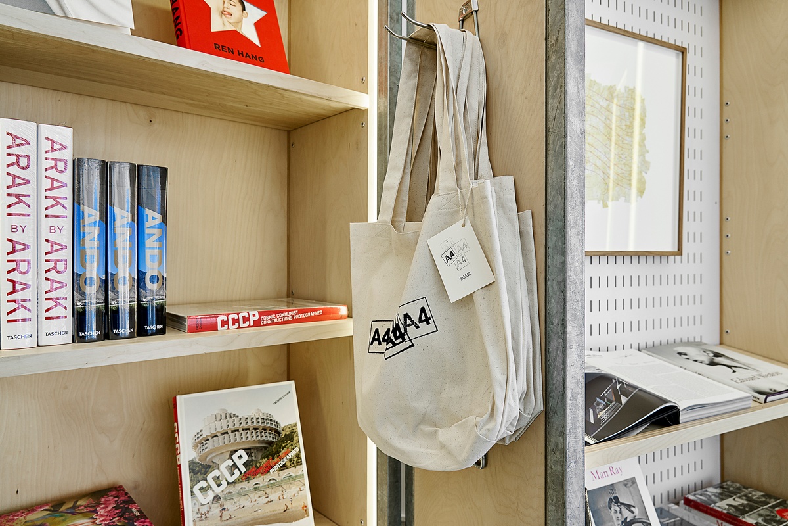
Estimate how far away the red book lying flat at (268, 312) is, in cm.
90.5
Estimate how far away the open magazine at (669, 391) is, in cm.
92.7
